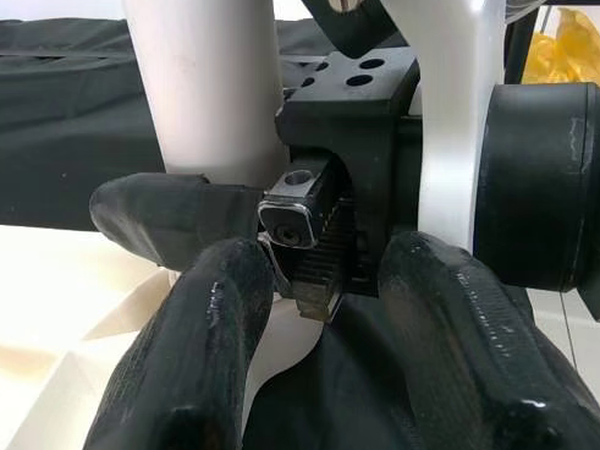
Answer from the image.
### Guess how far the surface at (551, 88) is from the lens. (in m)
Roughly 0.107 m from the viewpoint.

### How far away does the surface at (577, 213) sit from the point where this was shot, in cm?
Roughly 9.5 cm from the viewpoint.

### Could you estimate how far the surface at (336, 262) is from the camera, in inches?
About 4.6 in.

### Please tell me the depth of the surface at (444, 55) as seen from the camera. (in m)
It's roughly 0.087 m from the lens.

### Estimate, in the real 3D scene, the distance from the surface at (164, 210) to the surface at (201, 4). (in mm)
I'd say 52 mm.

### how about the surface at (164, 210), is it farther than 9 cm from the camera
Yes.

